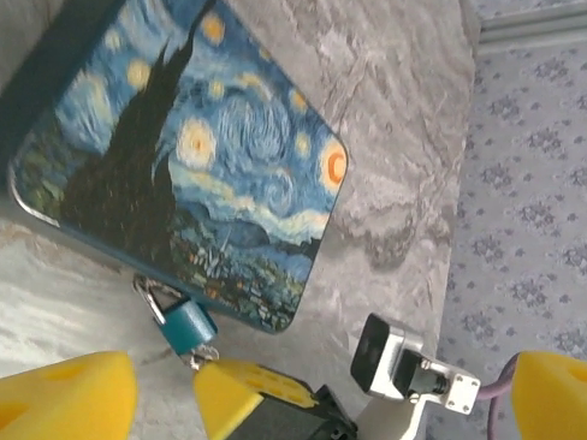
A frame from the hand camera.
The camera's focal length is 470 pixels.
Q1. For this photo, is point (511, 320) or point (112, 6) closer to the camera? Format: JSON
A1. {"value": "point (112, 6)"}

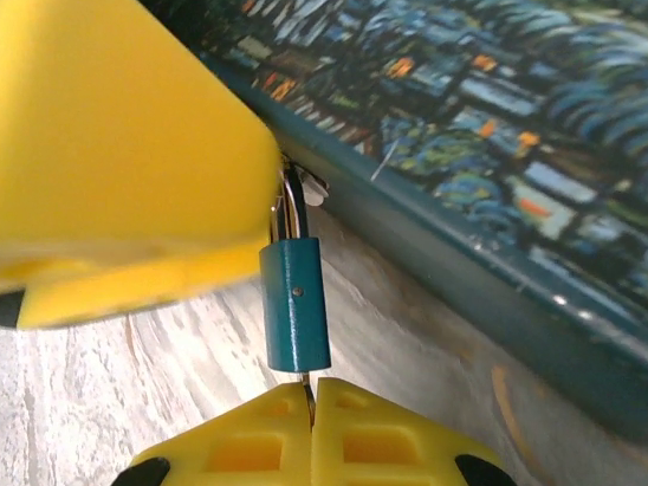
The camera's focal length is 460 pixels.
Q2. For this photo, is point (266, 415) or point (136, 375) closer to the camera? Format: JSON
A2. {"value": "point (266, 415)"}

